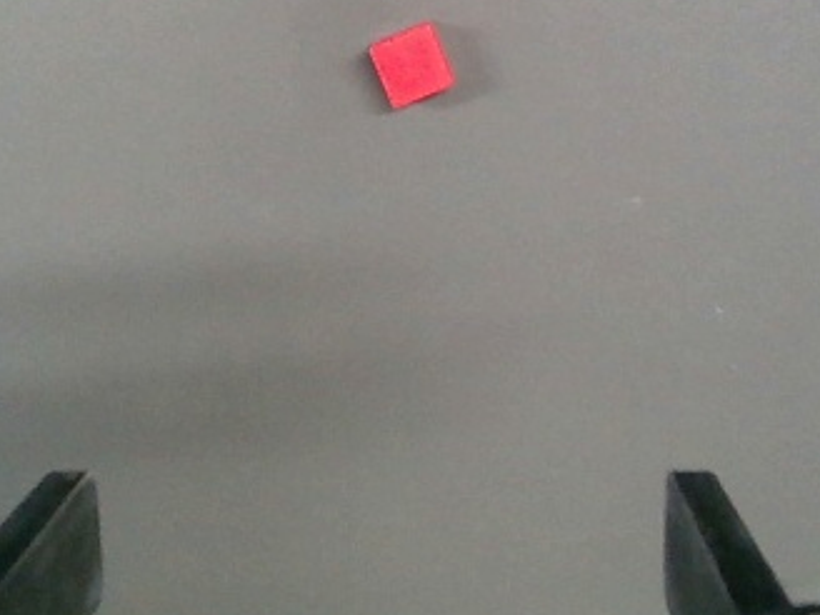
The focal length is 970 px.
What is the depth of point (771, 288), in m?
0.586
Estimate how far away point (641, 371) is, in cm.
59.8
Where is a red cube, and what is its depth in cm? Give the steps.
Location: (411, 61)
Edge pixels: (399, 33), (424, 96)
Size in pixels = sqrt((424 - 399)^2 + (96 - 33)^2) = 68 px
True size: about 3.8 cm
Distance = focal length * true size / size in pixels = 970 * 3.8 / 68 = 54.2 cm
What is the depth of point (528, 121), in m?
0.567
